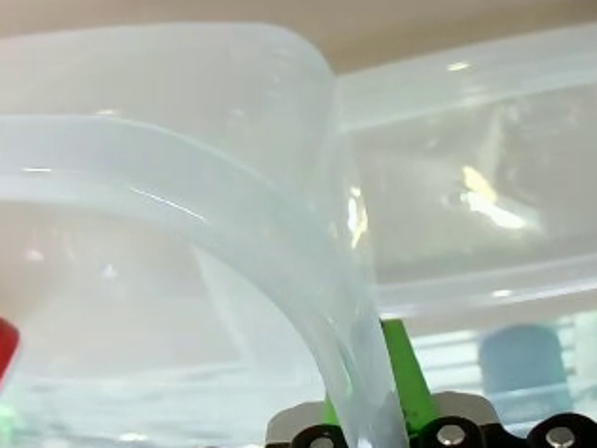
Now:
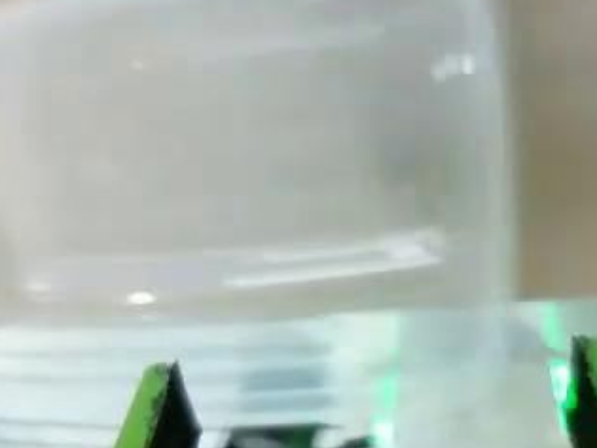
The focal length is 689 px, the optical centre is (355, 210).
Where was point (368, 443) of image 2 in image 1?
out of view
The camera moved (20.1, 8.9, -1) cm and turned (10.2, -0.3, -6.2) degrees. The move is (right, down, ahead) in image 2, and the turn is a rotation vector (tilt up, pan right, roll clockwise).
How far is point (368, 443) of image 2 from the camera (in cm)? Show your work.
In image 1: out of view, so can't triangulate
Estimated depth ≈ 54.4 cm
